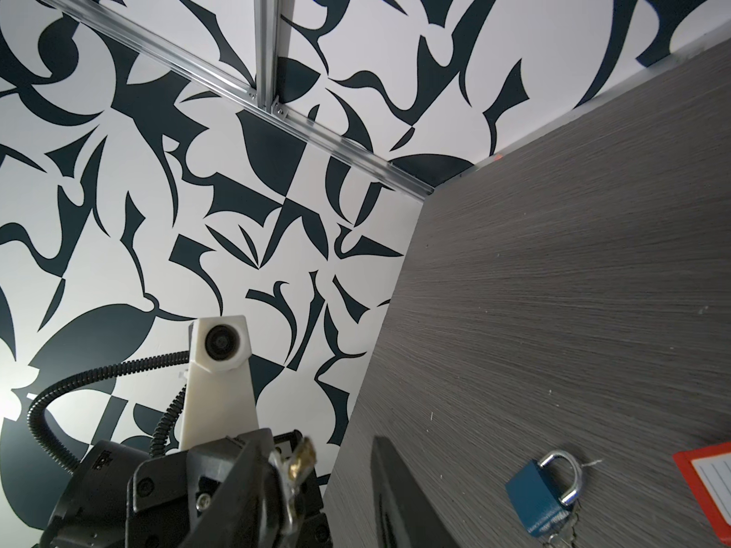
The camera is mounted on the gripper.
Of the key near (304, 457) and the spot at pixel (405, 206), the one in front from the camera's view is the key near (304, 457).
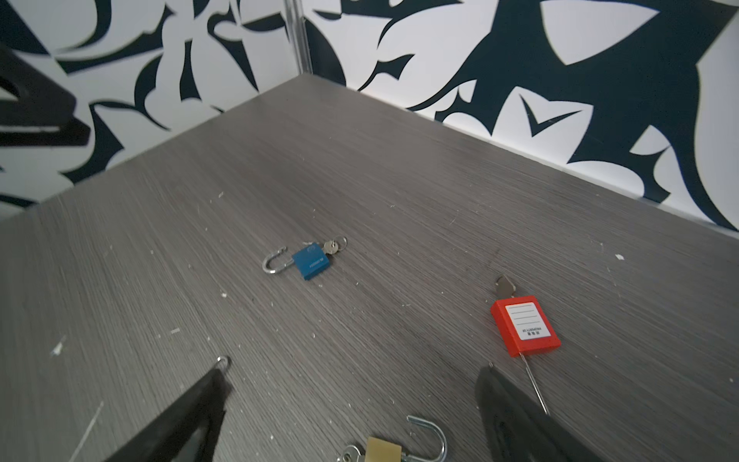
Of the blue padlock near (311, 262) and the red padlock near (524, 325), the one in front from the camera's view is the red padlock.
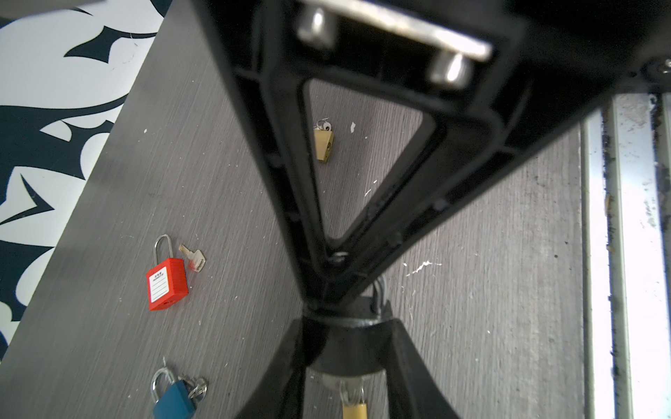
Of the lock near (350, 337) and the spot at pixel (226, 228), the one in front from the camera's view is the lock near (350, 337).
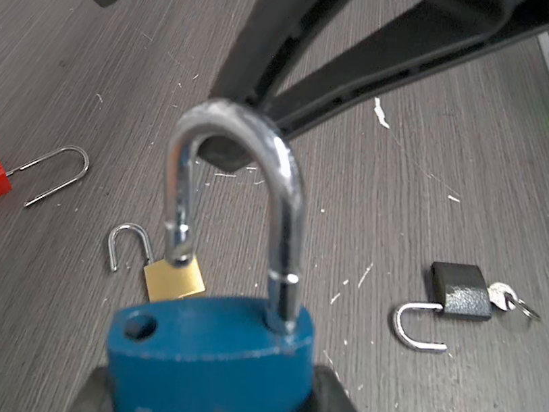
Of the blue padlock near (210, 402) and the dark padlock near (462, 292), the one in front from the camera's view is the blue padlock.
